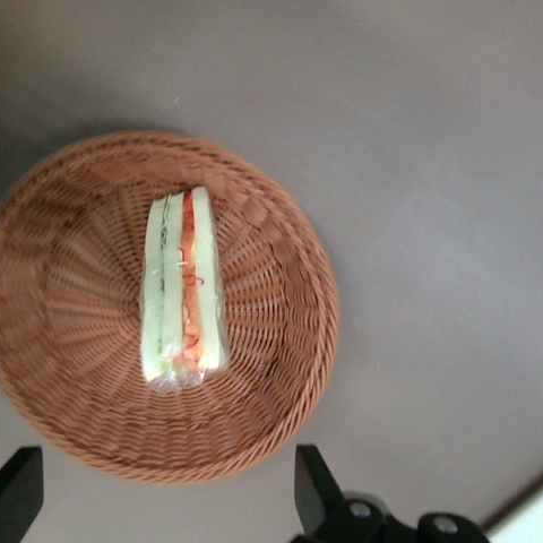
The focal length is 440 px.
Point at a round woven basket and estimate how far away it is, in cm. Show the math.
Pixel: (60, 259)
Opposite edges: (156, 132), (156, 481)
Size in the image = 481 − 132 = 349 px
Real size ≈ 28.6 cm
Distance from the camera = focal length × real size / size in the image = 440 × 28.6 / 349 = 36.1 cm
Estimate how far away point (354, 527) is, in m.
0.097
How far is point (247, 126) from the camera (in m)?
0.353
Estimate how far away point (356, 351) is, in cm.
39.0
